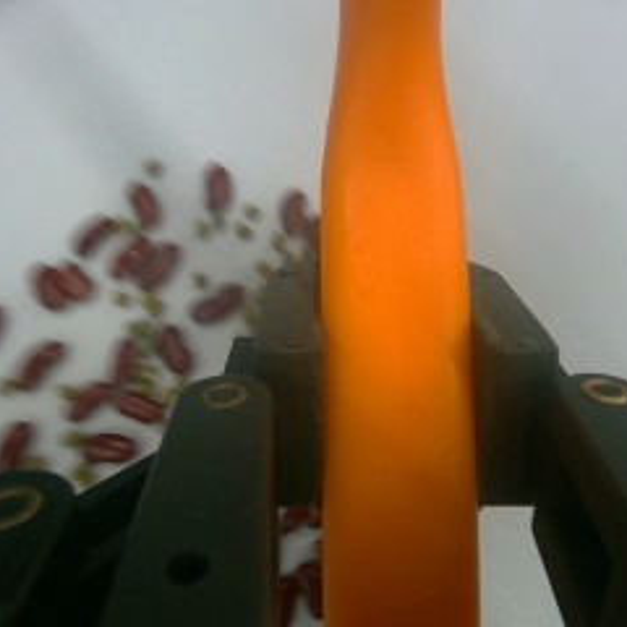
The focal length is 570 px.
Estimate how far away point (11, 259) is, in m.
0.175
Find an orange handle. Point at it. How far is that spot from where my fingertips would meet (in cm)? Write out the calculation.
Where the fingertips would meet: pixel (383, 346), depth ~ 11.2 cm
Orange handle: pixel (395, 293), depth ~ 8.2 cm
Ahead = object depth - fingertip depth = 8.2 - 11.2 = -3.0 cm
Right of the fingertips ~ -0.1 cm
Down from the fingertips ~ -0.9 cm
Straight-line distance = sqrt(ahead**2 + right**2 + down**2) = sqrt((-3.0)**2 + (-0.1)**2 + (-0.9)**2) = 3.1 cm
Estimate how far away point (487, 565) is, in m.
0.170
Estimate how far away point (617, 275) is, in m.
0.202
